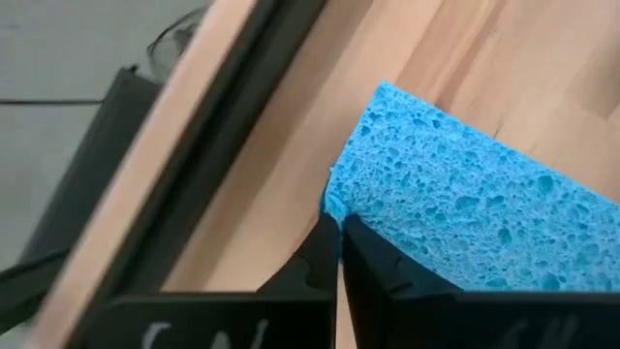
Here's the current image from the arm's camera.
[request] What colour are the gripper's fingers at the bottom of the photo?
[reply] Black
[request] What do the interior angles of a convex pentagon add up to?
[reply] The interior angles of a convex pentagon add up to 540 degrees.
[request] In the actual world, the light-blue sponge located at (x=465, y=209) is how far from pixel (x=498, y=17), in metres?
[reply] 0.091m.
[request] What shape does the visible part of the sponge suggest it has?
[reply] It looks like a flat rectangle with straight edges.
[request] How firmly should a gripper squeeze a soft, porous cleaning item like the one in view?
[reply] Gently, as it compresses easily
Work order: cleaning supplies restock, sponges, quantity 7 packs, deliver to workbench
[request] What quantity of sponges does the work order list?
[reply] 7 packs
